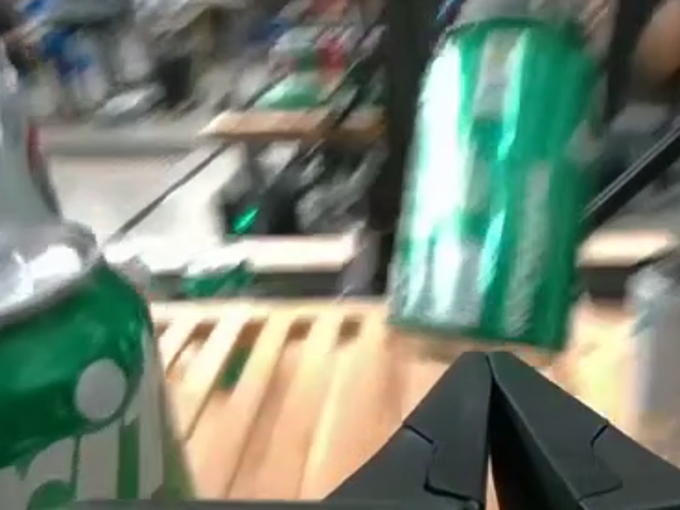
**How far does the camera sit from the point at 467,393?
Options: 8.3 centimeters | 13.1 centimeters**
8.3 centimeters

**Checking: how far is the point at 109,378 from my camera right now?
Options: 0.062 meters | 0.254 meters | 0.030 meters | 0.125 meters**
0.125 meters

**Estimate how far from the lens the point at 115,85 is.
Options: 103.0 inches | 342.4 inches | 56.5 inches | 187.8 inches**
187.8 inches

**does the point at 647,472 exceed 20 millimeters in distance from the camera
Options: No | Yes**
Yes

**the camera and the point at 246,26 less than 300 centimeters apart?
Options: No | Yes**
No

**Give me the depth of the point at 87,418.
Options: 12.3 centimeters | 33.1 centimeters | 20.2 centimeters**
12.3 centimeters

